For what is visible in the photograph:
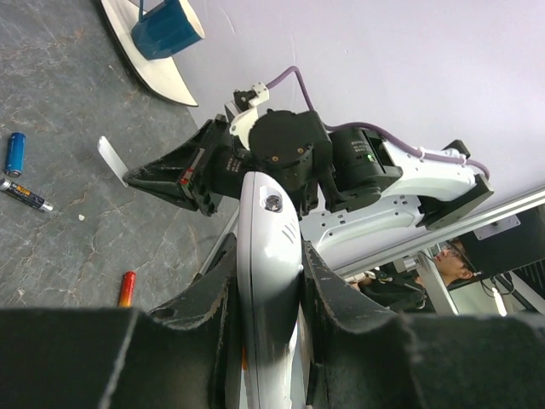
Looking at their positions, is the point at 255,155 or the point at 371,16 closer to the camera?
the point at 255,155

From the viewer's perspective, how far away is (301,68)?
29.11 inches

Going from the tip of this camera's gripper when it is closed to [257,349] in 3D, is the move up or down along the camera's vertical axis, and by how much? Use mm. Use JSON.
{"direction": "down", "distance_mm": 23}

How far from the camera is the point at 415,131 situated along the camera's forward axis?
2.515 feet

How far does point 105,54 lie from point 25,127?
0.248 meters

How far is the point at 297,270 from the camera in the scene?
9.9 cm

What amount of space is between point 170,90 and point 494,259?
3.115 feet

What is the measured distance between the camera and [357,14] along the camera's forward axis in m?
0.696

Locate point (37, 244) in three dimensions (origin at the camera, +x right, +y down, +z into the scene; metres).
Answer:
(-0.199, 0.032, 0.272)

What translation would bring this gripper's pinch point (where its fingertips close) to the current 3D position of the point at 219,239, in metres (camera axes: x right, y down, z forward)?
(-0.105, 0.044, 0.462)

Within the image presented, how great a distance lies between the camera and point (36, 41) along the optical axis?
37.4 centimetres

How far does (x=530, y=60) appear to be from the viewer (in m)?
0.697

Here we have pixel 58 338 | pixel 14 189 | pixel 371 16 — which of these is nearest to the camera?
pixel 58 338

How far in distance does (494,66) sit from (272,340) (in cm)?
83.5

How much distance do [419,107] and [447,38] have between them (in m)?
0.146

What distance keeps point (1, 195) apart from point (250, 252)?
0.895 ft

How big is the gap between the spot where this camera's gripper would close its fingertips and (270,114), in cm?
17.7

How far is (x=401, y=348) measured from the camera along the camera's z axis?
0.037 meters

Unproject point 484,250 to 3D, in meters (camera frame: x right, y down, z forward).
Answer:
(0.593, 0.131, 0.951)

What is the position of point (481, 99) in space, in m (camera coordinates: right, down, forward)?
(0.450, -0.234, 0.731)

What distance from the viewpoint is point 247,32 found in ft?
2.369

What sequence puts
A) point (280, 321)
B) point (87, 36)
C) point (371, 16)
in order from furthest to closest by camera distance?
1. point (371, 16)
2. point (87, 36)
3. point (280, 321)

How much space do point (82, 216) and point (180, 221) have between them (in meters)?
0.183

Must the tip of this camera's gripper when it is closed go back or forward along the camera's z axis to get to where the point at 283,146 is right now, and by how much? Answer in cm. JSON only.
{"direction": "forward", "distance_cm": 13.2}

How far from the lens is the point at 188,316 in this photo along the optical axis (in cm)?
7.1

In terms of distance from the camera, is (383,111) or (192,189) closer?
(192,189)

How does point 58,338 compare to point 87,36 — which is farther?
point 87,36
